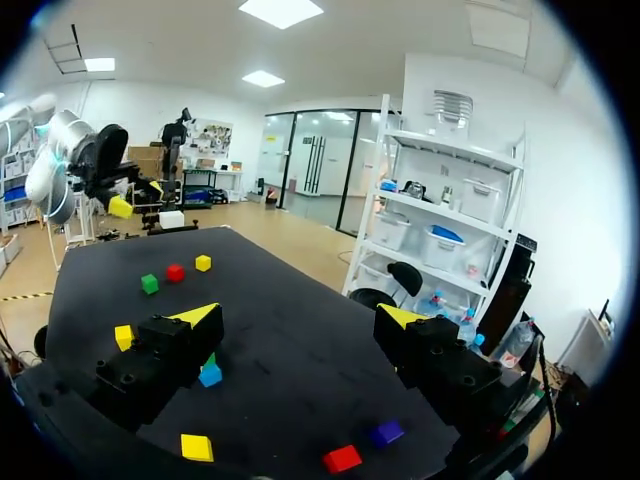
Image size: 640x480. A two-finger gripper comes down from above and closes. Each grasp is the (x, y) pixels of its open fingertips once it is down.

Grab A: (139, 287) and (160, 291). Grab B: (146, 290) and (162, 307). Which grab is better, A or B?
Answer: A

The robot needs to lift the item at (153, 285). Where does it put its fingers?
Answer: [[138, 293], [163, 284]]

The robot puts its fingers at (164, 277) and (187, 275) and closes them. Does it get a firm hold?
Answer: Yes

